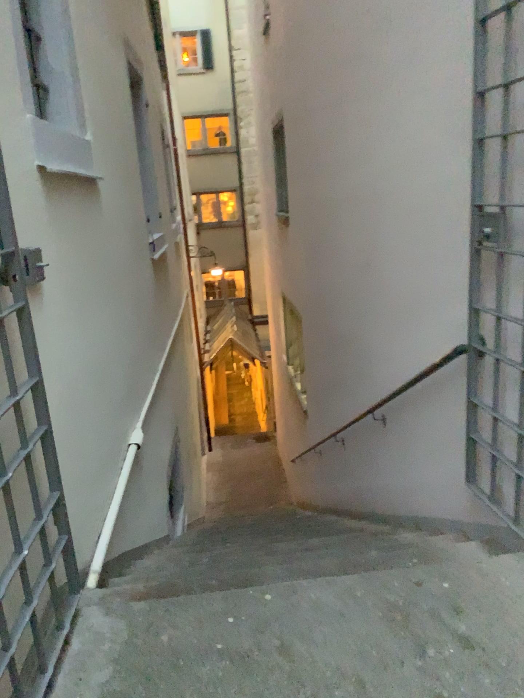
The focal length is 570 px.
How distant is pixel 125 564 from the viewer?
275cm

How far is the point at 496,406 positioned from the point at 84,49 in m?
2.89

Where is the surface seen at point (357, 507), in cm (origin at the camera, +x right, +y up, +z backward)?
(80, -137, -474)

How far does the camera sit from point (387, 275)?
3426 millimetres

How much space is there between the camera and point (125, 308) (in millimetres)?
3725

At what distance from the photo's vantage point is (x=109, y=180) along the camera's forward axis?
3.47 meters

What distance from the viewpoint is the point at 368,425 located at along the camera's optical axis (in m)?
4.27

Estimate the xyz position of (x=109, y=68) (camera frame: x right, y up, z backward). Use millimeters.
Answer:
(-1003, 1809, -3787)

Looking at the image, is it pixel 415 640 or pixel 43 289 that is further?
pixel 43 289

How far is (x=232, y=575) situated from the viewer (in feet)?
6.88

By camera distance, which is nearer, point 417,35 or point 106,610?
point 106,610

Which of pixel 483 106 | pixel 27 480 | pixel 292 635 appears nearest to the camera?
pixel 27 480

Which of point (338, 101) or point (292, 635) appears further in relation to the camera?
point (338, 101)

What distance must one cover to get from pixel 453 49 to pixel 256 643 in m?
2.23

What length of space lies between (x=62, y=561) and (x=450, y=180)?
6.74 ft

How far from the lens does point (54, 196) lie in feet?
7.43

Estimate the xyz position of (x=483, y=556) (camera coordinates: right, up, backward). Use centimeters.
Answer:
(77, -75, -198)

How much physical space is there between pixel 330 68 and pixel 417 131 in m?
1.72

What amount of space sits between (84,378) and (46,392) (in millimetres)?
530

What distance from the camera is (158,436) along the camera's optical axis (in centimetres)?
439

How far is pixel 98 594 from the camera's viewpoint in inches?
75.1

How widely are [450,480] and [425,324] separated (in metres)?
0.77

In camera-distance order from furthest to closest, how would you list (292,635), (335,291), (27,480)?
(335,291), (292,635), (27,480)
